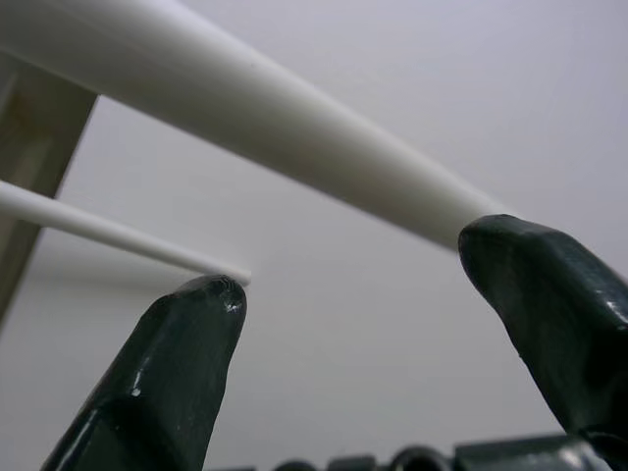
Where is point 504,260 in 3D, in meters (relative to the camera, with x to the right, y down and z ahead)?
(0.039, 0.006, 0.082)

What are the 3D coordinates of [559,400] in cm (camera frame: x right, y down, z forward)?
(4.3, 3.0, 7.0)

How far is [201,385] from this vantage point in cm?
7.4

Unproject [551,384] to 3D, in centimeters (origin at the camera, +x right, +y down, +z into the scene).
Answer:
(4.3, 2.8, 7.1)

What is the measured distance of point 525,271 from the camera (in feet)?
0.25

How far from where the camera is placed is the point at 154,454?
61 millimetres

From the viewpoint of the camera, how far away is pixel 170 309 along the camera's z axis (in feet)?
0.25

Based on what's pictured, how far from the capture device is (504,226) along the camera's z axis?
8.5cm

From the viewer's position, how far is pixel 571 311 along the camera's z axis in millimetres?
64

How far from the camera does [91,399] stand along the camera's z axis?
0.199 ft

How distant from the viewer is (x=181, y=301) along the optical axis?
3.07 inches

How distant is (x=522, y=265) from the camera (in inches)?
2.98
